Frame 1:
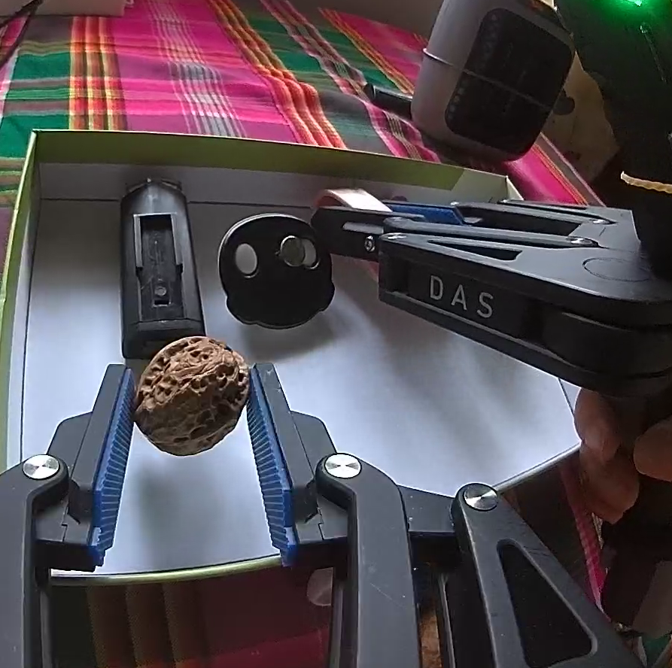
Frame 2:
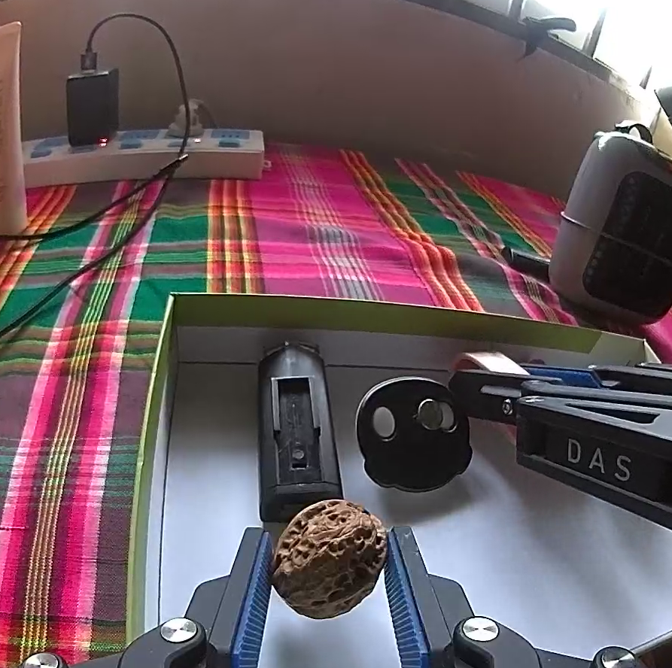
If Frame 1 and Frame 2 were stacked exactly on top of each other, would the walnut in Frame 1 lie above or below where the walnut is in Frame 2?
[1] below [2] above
2
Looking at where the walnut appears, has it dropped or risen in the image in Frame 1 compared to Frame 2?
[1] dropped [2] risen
2
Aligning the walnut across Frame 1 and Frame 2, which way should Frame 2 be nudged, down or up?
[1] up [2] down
1
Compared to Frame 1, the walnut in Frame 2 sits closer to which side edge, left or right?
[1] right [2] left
1
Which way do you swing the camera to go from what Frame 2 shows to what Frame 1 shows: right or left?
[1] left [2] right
2
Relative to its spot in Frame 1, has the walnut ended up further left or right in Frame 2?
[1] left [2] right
2
